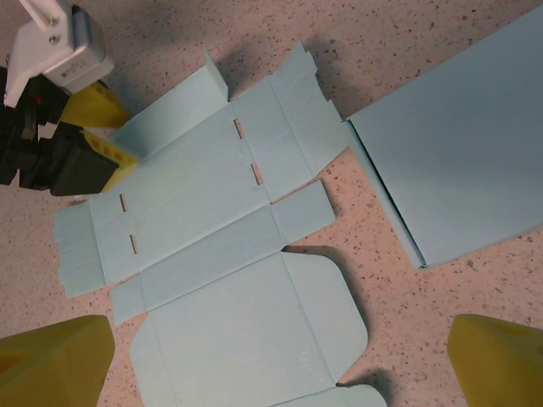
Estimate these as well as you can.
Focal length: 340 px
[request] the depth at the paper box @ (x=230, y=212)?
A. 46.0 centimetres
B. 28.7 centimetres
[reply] B. 28.7 centimetres
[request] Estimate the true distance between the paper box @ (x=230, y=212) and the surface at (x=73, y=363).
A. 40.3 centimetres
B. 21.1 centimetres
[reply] B. 21.1 centimetres
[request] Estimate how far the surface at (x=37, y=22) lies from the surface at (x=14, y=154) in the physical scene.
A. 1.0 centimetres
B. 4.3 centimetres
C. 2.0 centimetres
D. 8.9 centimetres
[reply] D. 8.9 centimetres
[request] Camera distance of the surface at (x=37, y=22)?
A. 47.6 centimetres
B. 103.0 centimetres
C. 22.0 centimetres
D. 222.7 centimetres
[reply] C. 22.0 centimetres
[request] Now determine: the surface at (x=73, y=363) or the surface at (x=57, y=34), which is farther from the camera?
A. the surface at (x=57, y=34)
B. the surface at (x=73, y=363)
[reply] A. the surface at (x=57, y=34)
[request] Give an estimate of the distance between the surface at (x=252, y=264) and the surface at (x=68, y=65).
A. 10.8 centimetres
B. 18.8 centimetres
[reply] B. 18.8 centimetres
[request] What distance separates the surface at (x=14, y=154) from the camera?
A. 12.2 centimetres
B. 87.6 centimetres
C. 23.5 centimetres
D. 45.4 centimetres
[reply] C. 23.5 centimetres
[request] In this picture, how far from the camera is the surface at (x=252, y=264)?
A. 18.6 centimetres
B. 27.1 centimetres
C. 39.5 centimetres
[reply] B. 27.1 centimetres
